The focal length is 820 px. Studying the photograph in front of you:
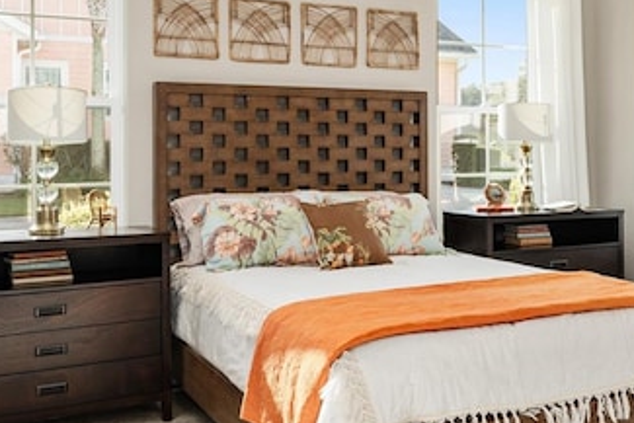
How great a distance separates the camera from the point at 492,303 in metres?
2.61

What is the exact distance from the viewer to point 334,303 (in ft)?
8.77

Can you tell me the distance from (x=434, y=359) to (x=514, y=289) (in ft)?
2.25

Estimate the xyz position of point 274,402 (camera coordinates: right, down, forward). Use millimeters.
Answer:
(-123, 560, 2467)

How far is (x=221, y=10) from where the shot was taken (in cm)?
416

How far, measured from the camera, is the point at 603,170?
5179 millimetres

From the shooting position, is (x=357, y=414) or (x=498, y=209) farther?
(x=498, y=209)

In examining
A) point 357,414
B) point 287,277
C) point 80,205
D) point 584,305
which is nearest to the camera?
point 357,414

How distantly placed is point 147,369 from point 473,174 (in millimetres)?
2351

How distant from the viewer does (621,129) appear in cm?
503

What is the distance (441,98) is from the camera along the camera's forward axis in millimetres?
4848

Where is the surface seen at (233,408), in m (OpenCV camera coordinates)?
(-0.30, 0.70, 3.02)

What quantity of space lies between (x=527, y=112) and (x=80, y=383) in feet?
8.87

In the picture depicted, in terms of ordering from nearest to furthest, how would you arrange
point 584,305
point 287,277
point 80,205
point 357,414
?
point 357,414
point 584,305
point 287,277
point 80,205

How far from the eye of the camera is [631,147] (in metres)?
4.95

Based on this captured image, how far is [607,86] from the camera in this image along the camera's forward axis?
511cm

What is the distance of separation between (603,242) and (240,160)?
217 cm

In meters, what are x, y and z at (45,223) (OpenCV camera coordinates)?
(-1.13, 0.04, 3.51)

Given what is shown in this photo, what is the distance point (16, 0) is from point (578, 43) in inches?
126

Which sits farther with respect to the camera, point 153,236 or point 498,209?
point 498,209

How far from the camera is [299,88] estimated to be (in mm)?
4305

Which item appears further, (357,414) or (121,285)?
(121,285)

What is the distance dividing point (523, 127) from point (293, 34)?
138 centimetres
